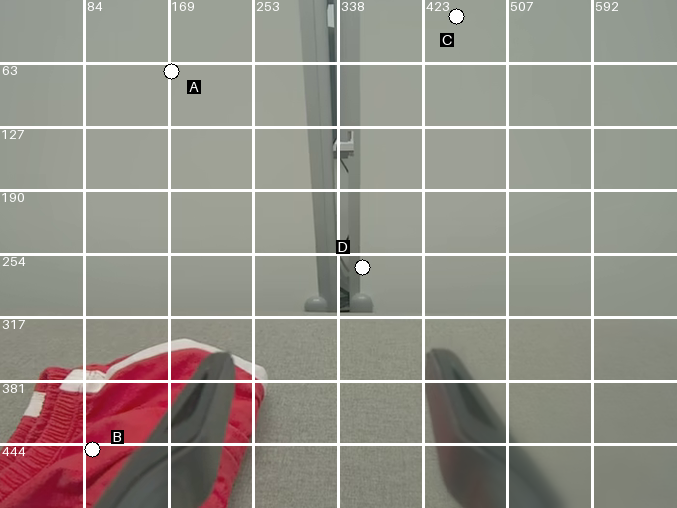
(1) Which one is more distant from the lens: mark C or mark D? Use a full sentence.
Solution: Depth comparison of mark C and mark D: the farther is mark D.
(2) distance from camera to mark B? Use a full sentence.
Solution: In camera coordinates, mark B has a depth of 9.5 inches.
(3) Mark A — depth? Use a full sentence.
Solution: The distance between the lens and mark A is 25.9 inches.
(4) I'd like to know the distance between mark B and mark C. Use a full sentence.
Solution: Going straight from mark B to mark C covers 24.5 inches.
